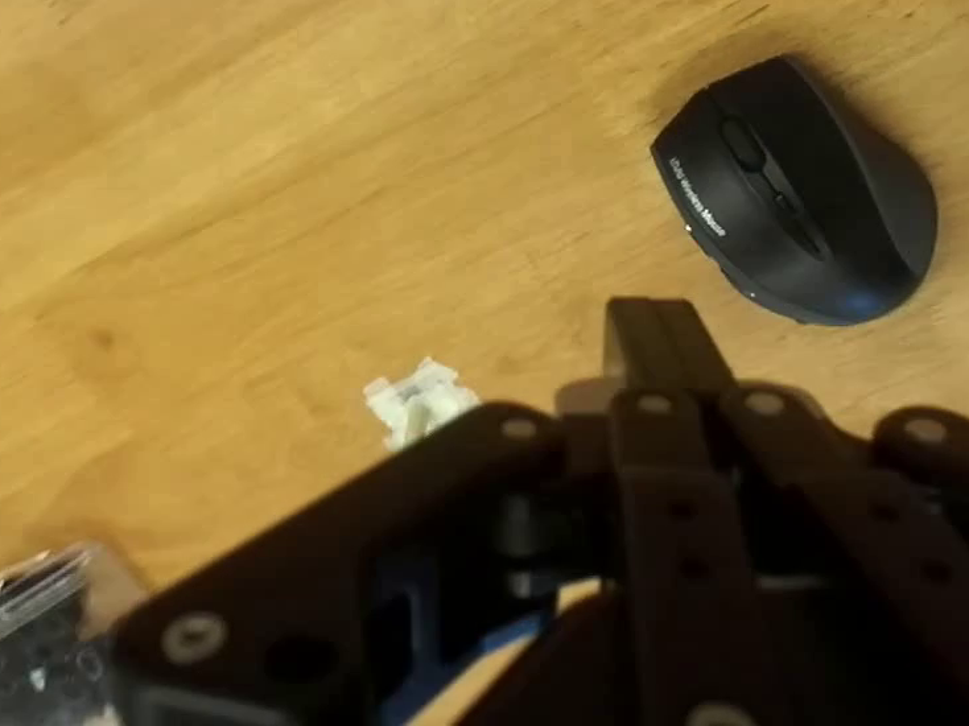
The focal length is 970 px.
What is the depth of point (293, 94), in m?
0.35
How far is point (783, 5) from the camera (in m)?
0.31
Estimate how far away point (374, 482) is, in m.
0.11
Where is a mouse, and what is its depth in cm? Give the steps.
Position in the image: (811, 198)
Opposite edges: (687, 102), (910, 298)
Apparent size = sqrt((910 - 687)**2 + (298 - 102)**2) = 297 px
Real size ~ 10.0 cm
Depth = focal length * real size / apparent size = 970 * 10.0 / 297 = 32.7 cm
